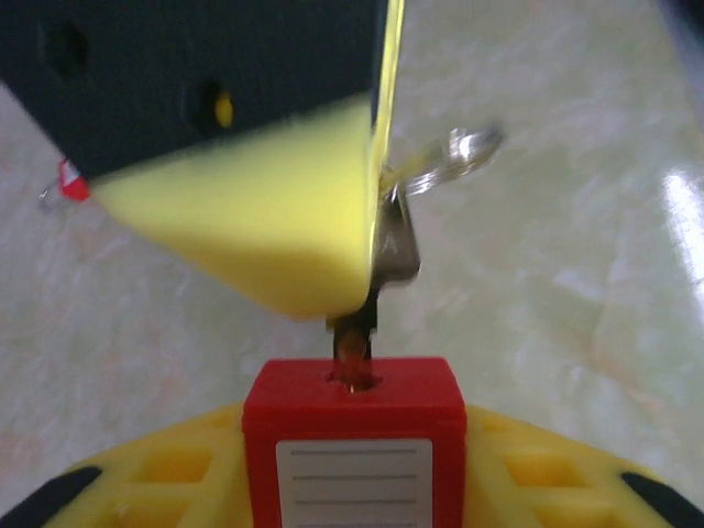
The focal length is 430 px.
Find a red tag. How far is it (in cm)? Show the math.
Pixel: (72, 191)
Edge pixels: (58, 167), (83, 200)
Span in pixels = √((83 − 58)² + (200 − 167)²) = 41 px
Physical span ≈ 3.9 cm
Depth = focal length × physical span ÷ span in pixels = 430 × 3.9 ÷ 41 = 40.9 cm
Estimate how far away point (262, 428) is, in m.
0.073
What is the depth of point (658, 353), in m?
0.197
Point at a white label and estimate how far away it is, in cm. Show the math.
Pixel: (336, 483)
Edge pixels: (278, 483), (431, 483)
Span in pixels = 431 − 278 = 153 px
Physical span ≈ 2.6 cm
Depth = focal length × physical span ÷ span in pixels = 430 × 2.6 ÷ 153 = 7.3 cm
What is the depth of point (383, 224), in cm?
7.2
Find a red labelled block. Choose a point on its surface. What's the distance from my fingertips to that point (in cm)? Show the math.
Where the fingertips would meet: at (356, 398), depth ≈ 9.5 cm
Red labelled block: at (414, 409), depth ≈ 7.1 cm
Forward = object depth − fingertip depth = 7.1 − 9.5 = -2.4 cm
Right of the fingertips ≈ 0.9 cm
Down from the fingertips ≈ -0.6 cm
Total distance = √(forward² + right² + down²) = √((-2.4)² + 0.9² + (-0.6)²) = 2.6 cm
